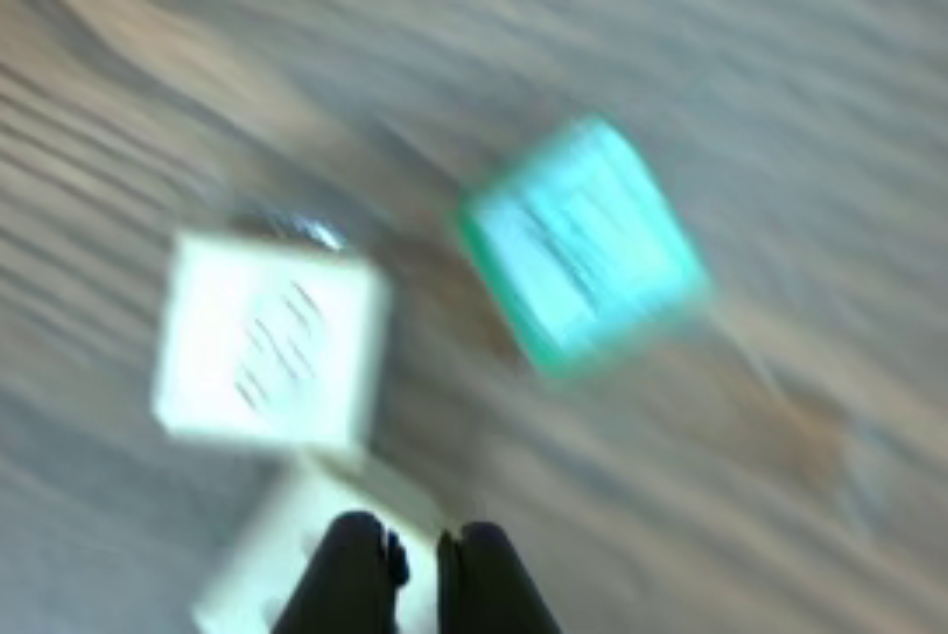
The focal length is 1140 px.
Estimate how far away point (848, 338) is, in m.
0.20
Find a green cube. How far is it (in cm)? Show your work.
Location: (571, 232)
Endpoints: (527, 160), (633, 341)
Apparent span = sqrt((633 - 527)**2 + (341 - 160)**2) = 210 px
Physical span ~ 3.1 cm
Depth = focal length * physical span / apparent span = 1140 * 3.1 / 210 = 16.8 cm
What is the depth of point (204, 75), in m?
0.20
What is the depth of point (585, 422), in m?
0.20
